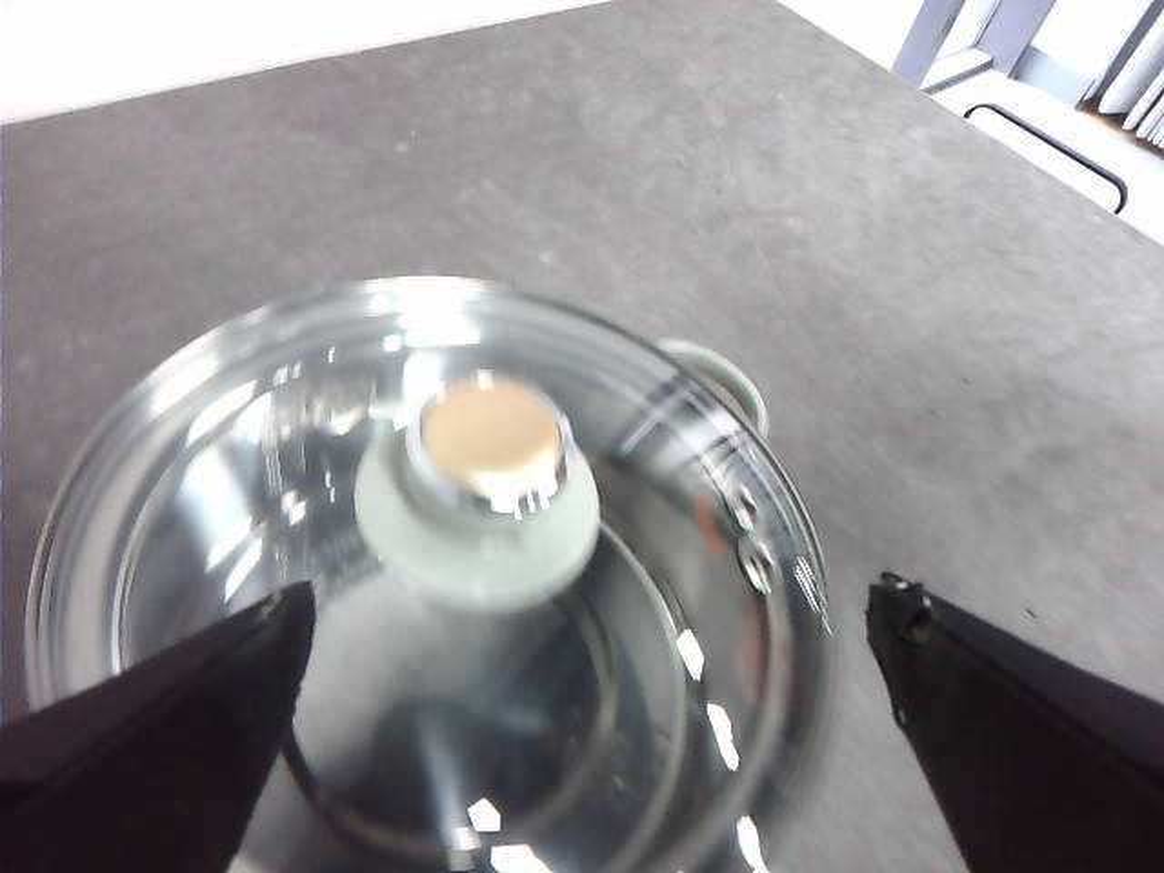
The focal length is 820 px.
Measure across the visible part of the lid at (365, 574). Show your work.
Actual size ≈ 24.8 cm
Opposite edges: (35, 574), (821, 574)
Size in the image = 821 - 35 = 786 px
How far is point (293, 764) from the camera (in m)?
0.319
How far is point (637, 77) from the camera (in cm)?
77.8
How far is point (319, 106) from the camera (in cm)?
64.2
